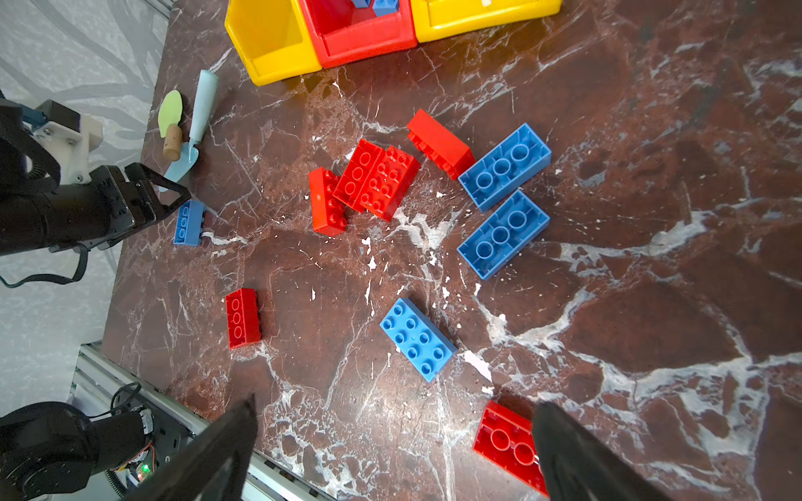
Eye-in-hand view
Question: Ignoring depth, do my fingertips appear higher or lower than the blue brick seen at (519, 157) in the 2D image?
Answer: Lower.

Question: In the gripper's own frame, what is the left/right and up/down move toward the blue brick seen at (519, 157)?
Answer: Right 10.4 cm; up 4.9 cm.

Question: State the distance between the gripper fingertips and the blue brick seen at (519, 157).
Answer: 21.3 cm.

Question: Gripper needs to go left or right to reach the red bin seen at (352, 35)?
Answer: Left.

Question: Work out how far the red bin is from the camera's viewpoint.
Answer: 29.5 cm.

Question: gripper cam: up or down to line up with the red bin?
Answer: Up.

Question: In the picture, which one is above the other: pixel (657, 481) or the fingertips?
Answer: The fingertips.

